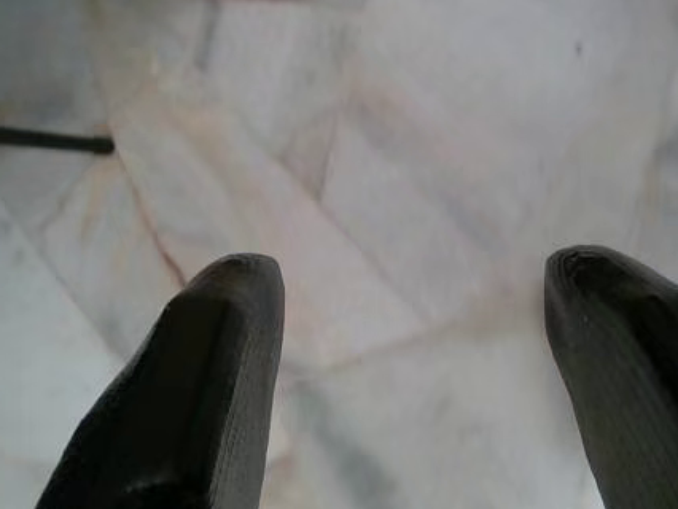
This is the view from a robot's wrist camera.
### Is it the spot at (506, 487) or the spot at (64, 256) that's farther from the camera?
The spot at (64, 256)

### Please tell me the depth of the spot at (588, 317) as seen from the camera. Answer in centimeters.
8.1cm

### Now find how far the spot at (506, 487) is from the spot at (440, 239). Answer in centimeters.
24.5cm

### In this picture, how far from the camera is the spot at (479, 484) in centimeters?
61.8cm

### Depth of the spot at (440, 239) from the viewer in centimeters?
63.8cm

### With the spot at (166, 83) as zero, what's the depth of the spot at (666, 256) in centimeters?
-20.3cm

